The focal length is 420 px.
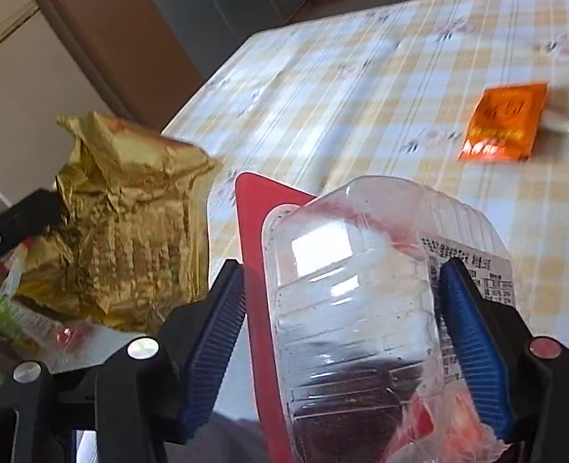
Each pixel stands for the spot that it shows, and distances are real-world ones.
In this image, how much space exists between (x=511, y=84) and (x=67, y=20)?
1.259 metres

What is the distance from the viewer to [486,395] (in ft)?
0.249

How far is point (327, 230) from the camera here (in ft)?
0.390

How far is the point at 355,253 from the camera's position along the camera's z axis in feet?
0.365

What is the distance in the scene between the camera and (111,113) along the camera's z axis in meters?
1.280

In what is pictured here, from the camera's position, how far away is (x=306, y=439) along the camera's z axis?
3.97 inches

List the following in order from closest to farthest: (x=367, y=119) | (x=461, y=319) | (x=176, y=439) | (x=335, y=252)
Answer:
(x=176, y=439)
(x=461, y=319)
(x=335, y=252)
(x=367, y=119)

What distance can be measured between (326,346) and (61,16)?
1.358 meters

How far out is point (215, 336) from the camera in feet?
0.309

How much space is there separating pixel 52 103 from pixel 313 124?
987 mm

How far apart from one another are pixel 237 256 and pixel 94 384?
363mm

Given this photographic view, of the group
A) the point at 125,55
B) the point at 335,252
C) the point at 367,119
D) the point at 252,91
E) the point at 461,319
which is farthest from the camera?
the point at 125,55

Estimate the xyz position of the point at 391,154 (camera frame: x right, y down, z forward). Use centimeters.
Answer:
(11.2, -8.0, 42.3)

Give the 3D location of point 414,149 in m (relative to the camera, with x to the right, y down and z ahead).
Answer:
(0.134, -0.084, 0.411)

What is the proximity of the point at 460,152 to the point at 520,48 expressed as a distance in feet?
0.646

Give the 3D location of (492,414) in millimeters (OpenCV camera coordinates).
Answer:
(40, 39, 71)

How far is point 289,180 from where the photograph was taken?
1.565 ft

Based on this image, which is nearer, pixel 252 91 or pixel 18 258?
pixel 18 258

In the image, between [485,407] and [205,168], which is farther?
[205,168]

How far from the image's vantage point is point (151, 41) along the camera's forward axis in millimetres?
1282

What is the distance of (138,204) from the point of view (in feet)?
0.716

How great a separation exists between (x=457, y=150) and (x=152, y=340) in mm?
369

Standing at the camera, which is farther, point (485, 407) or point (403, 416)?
point (403, 416)
